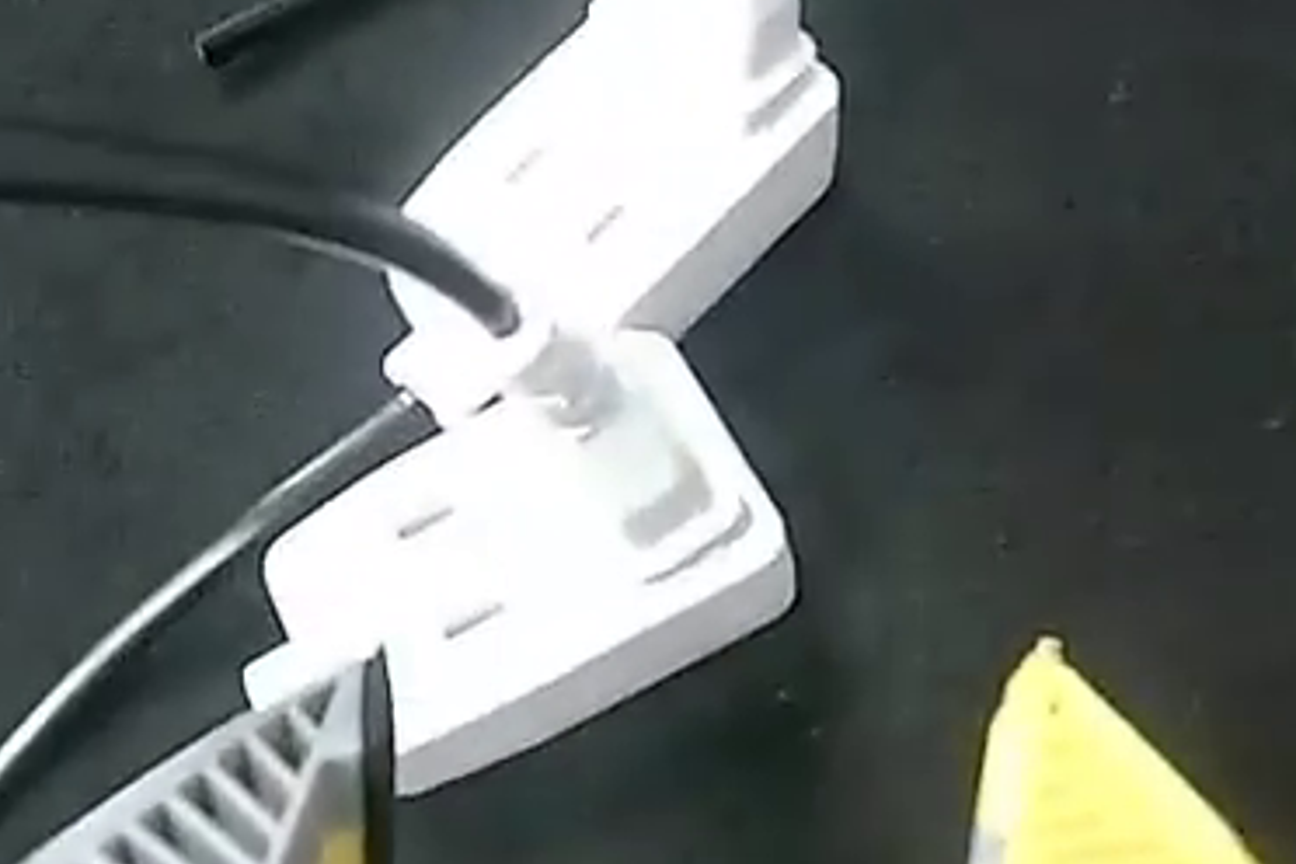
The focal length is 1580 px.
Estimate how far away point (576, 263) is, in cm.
15.9
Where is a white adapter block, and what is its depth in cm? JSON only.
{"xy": [534, 569], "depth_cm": 14.9}
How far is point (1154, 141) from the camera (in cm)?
17.9
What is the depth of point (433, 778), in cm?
15.4
